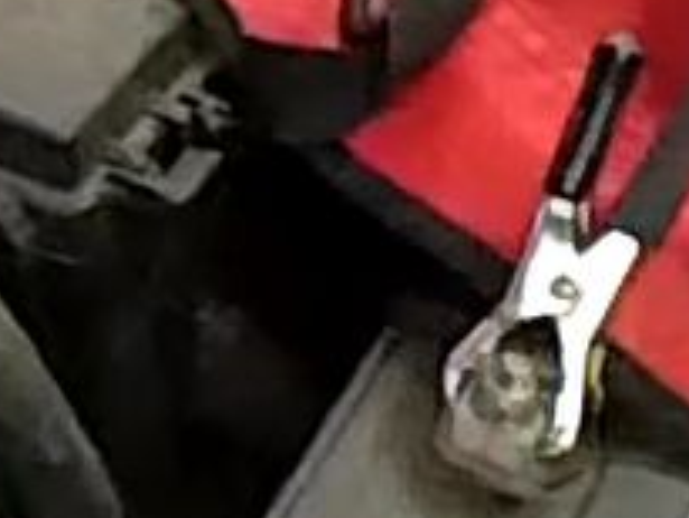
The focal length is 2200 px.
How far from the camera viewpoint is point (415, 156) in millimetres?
443

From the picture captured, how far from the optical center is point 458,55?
448 mm

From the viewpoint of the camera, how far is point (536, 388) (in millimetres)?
394

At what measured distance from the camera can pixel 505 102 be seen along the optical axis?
17.31 inches

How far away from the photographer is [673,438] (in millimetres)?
413

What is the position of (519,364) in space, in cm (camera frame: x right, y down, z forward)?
(3.1, 1.9, 39.3)

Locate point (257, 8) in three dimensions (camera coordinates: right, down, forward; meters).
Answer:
(-0.018, -0.052, 0.454)

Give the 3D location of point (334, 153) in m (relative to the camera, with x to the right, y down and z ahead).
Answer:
(-0.002, -0.022, 0.450)

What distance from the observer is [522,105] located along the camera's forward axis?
43.8cm

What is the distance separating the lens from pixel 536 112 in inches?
17.19

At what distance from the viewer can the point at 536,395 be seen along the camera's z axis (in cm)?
39.3

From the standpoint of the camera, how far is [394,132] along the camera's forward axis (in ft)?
1.461
